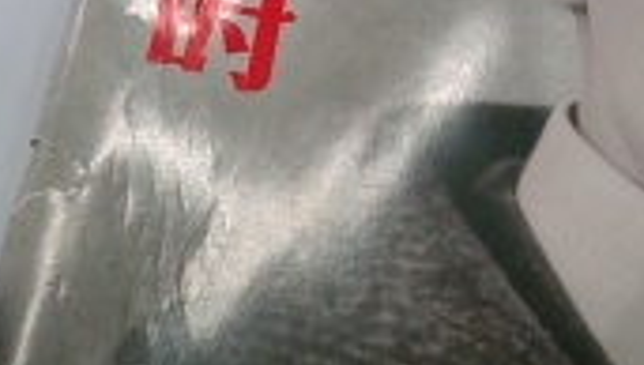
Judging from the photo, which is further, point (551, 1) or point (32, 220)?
point (551, 1)

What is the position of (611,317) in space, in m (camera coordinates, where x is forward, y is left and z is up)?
(0.091, -0.033, -0.015)

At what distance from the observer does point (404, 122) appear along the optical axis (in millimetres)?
98

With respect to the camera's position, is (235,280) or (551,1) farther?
(551,1)

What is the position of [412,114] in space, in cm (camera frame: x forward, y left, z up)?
(9.9, -1.1, 0.8)

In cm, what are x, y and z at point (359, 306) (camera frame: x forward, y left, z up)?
(8.8, -0.4, -1.4)

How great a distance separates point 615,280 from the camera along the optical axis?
0.305 feet

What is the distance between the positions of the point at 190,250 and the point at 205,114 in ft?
0.054

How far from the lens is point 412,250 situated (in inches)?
3.60

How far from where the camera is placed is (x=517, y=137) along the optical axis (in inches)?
3.92

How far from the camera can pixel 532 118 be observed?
0.101 metres

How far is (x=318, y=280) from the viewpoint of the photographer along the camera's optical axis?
89 millimetres

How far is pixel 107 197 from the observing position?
0.089 meters

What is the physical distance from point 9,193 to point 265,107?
1.24 inches

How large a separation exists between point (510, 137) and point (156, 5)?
0.147 feet

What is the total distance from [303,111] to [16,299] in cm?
3.8

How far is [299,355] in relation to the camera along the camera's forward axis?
0.085 metres

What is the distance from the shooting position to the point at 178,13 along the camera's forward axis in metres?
0.100
